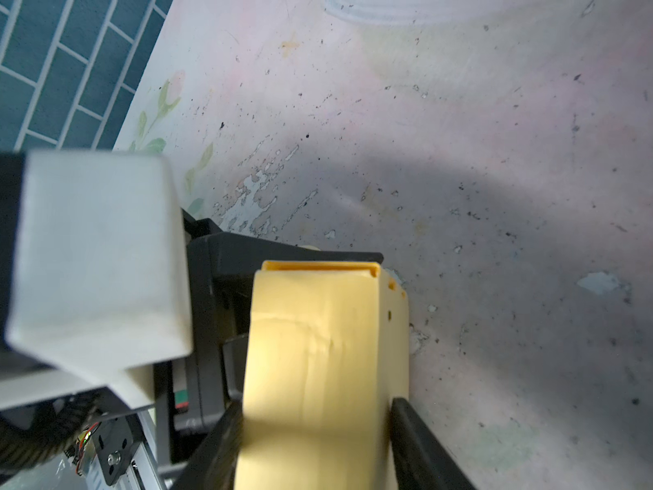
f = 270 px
<question>Nearer to camera: the spot at pixel <15, 26>, or the spot at pixel <525, 212>?</question>
<answer>the spot at pixel <525, 212></answer>
<question>In three-dimensional space, how far apart are the spot at pixel <67, 130> and the spot at pixel <525, 212> in mm?</question>
<answer>about 611 millimeters</answer>
<question>Estimate, in the real 3D scene, the distance from the spot at pixel <608, 182> to the spot at pixel <15, 26>. (Unit: mm)</question>
<answer>about 627 millimeters</answer>
<question>The spot at pixel <67, 130> farther than the spot at pixel <246, 448> by in mm?</question>
<answer>about 351 millimeters</answer>
<question>From the camera, how far is the spot at pixel <608, 182> in mm?</question>
<answer>about 142 millimeters</answer>
<question>Give the 3D distance separating the spot at pixel <511, 177> and the spot at pixel <498, 347>. (Unit: mm)</question>
<answer>about 88 millimeters</answer>
<question>How far does the spot at pixel <511, 177> lie from the point of view of this shot in mm?</question>
<answer>about 162 millimeters</answer>
<question>please estimate depth for the spot at pixel <498, 347>
(Unit: mm)</question>
<answer>about 149 millimeters</answer>
